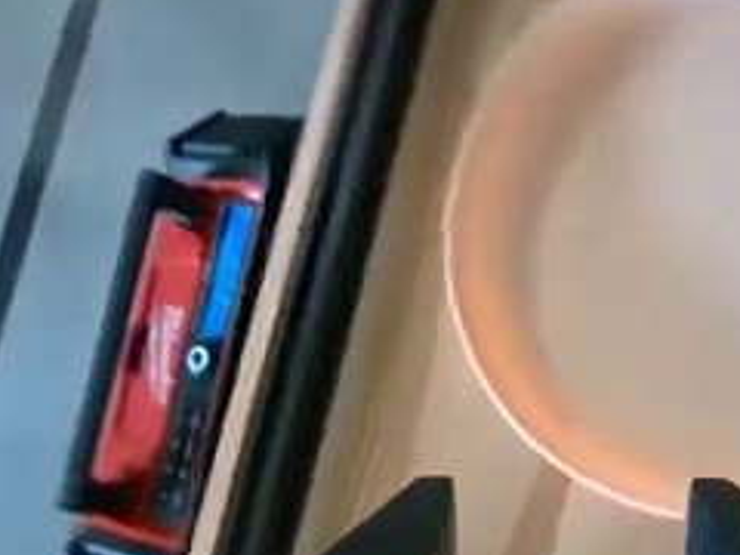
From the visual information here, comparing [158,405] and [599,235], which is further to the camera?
[158,405]

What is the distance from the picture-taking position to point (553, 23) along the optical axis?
0.338m

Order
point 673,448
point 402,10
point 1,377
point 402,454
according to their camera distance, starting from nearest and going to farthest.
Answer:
point 673,448, point 402,454, point 402,10, point 1,377

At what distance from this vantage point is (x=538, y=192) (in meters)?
0.339

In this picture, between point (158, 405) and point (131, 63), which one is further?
point (131, 63)

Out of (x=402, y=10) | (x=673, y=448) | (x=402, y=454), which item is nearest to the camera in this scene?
(x=673, y=448)

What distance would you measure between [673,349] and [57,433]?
1.543m

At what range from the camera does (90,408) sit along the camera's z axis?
1.024 metres

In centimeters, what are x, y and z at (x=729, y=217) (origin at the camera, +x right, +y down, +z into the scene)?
(11.3, -1.9, 30.4)

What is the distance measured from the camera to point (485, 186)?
0.339 meters

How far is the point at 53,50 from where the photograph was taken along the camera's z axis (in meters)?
1.953

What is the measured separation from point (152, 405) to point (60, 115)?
101.7 cm

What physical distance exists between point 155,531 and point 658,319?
0.779m

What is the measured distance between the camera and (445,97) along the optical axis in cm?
37.2

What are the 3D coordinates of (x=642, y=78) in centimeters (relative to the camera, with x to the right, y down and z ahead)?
(9.2, -6.7, 33.1)

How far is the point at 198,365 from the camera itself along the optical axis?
101.0 centimetres

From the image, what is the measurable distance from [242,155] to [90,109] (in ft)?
2.956

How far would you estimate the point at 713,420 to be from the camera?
29.0cm

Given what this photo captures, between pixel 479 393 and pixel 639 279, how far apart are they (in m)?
0.066

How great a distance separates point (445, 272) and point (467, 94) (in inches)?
3.07

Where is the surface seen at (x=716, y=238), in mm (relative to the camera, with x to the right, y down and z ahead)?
(109, -12, 304)

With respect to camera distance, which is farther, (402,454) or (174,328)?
(174,328)

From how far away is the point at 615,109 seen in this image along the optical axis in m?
0.334
